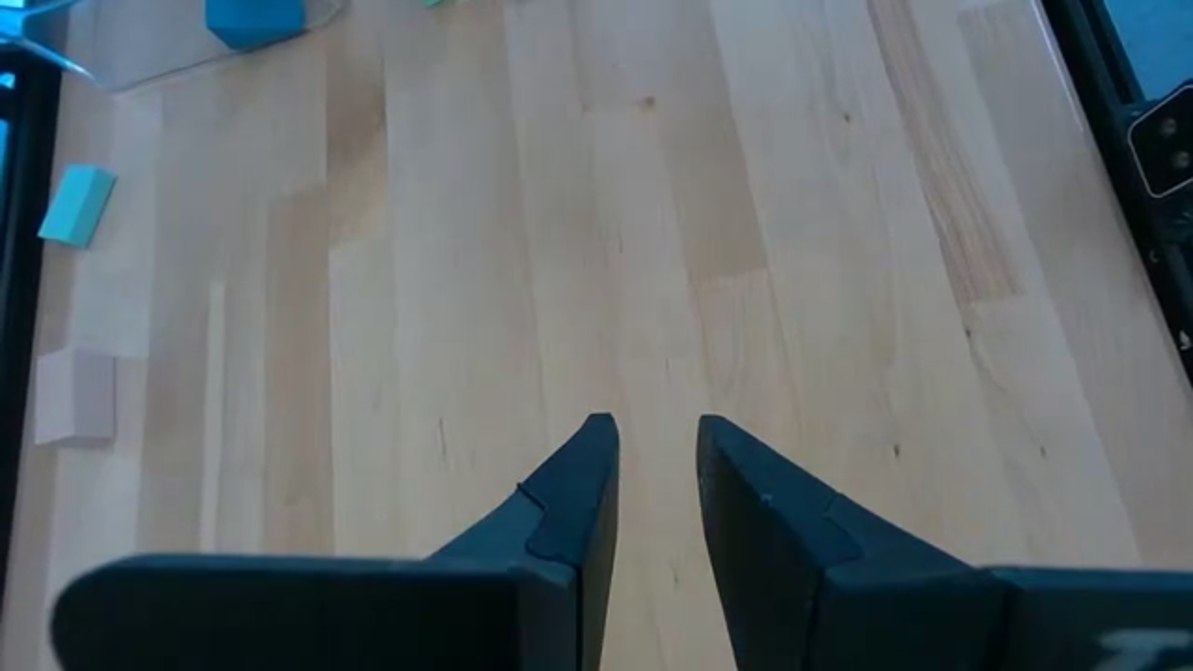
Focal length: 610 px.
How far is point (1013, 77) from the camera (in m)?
0.352
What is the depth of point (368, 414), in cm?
37.5
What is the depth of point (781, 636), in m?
0.067
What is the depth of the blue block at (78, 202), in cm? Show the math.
Physical size ≈ 5.9 cm
Opposite edges: (62, 240), (94, 167)
Apparent size = √((94 − 62)² + (240 − 167)²) = 80 px
Depth = focal length × physical size / apparent size = 610 × 5.9 / 80 = 45.0 cm
